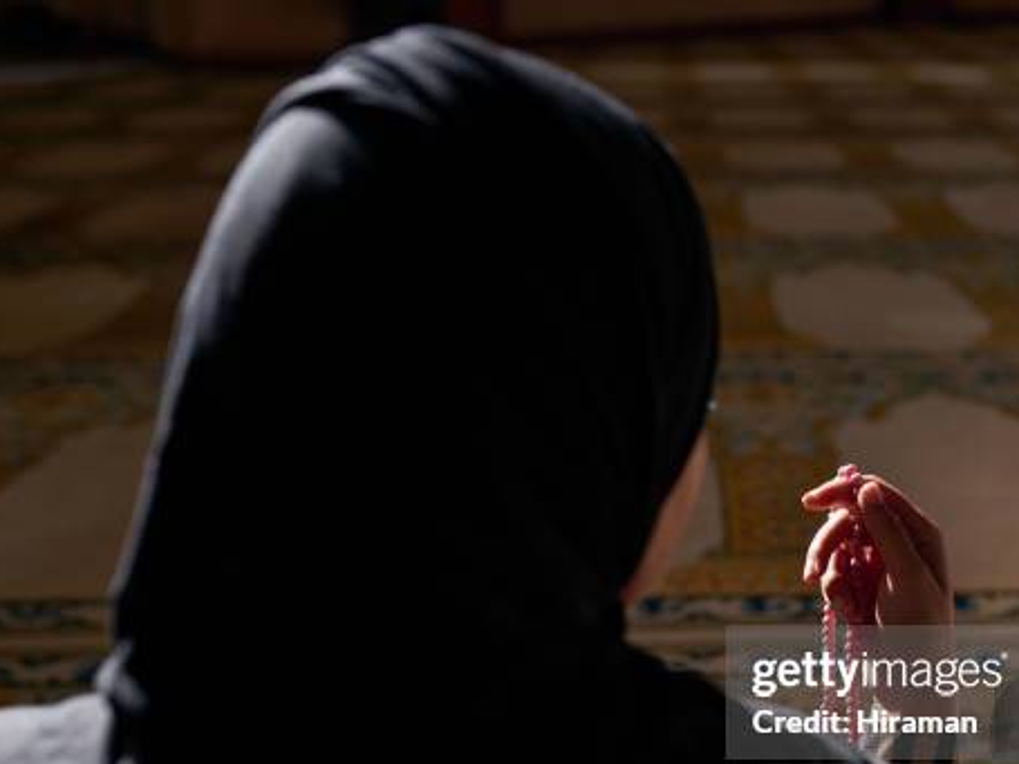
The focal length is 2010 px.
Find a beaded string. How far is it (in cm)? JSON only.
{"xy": [852, 606], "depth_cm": 131.9}
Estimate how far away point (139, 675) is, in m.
0.947
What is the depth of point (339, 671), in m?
0.931
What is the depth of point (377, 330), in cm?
93.6
